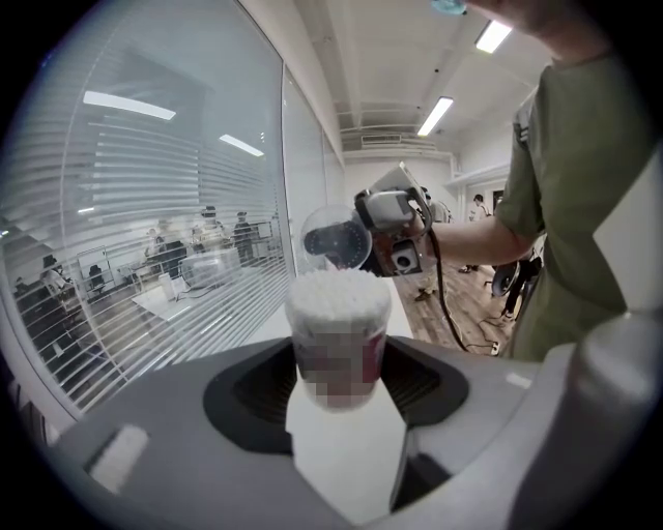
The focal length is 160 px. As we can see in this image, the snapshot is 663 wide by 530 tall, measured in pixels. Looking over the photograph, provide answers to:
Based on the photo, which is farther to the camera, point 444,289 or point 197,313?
point 444,289

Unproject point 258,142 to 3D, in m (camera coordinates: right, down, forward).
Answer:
(-0.347, -0.566, 0.578)

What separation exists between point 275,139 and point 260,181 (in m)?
0.309

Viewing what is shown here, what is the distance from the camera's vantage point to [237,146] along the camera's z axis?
473 mm

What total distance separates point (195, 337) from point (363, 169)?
4.369m

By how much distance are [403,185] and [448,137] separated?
459.6 centimetres

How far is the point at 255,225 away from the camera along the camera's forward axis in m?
0.631

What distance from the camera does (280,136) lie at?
73.2 cm

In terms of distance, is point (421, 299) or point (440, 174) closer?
point (421, 299)

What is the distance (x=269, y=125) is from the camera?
0.629 m

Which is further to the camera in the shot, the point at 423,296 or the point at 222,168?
the point at 423,296

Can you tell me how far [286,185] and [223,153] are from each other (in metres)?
0.437

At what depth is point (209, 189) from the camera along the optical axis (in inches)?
15.67

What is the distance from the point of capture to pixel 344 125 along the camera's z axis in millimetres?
2900

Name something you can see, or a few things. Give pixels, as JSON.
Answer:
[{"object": "container", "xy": [337, 336]}]

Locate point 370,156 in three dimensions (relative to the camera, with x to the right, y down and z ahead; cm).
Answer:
(93.6, -268.2, 341.6)

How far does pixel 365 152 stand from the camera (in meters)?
3.204

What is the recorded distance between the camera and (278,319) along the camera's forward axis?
0.648 m
